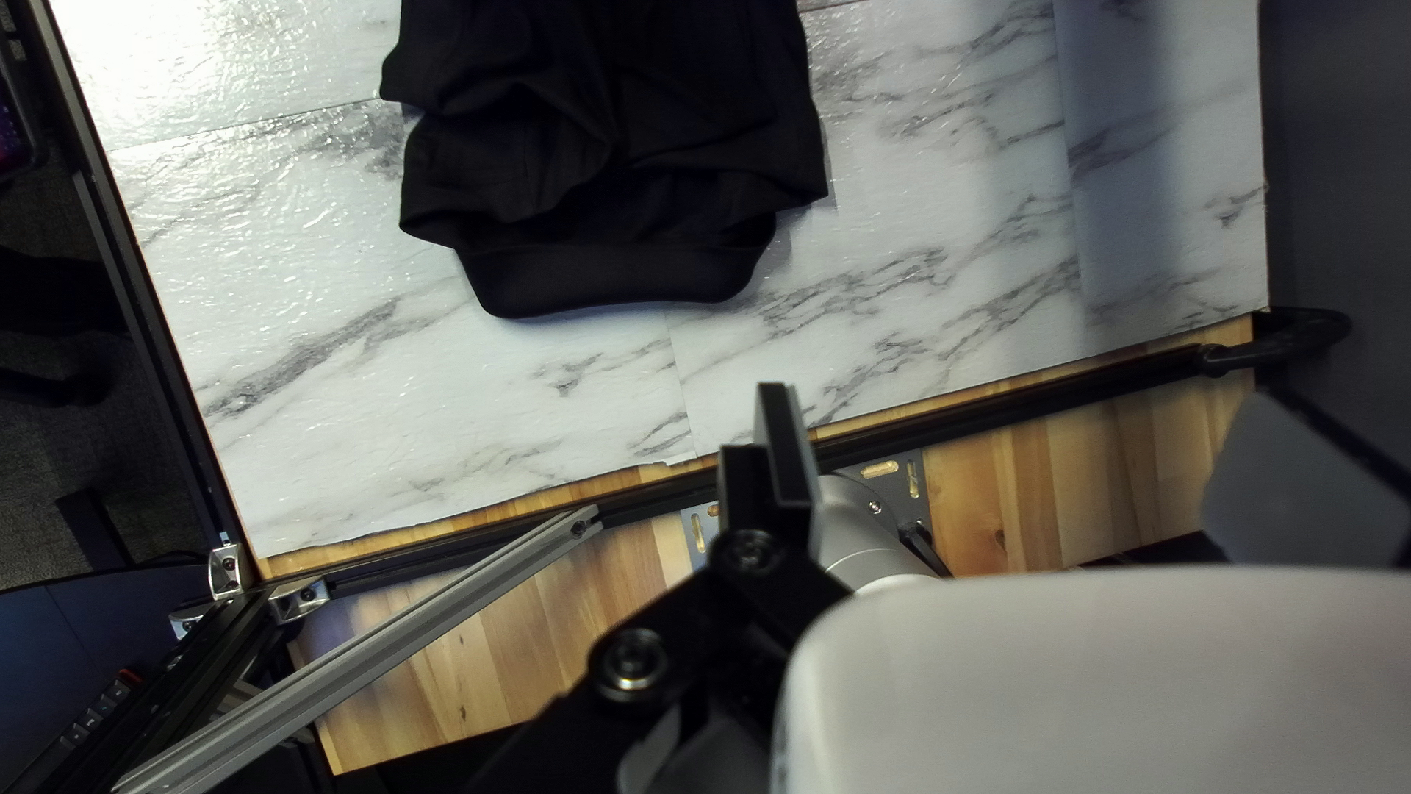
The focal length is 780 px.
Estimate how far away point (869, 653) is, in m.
0.071
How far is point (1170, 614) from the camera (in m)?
0.073
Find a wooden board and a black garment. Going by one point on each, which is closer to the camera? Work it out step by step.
Wooden board: at (1060, 489), depth ≈ 61.1 cm
Black garment: at (614, 144), depth ≈ 47.0 cm
Depths: 47.0 < 61.1
Closer: black garment
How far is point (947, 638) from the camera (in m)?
0.071
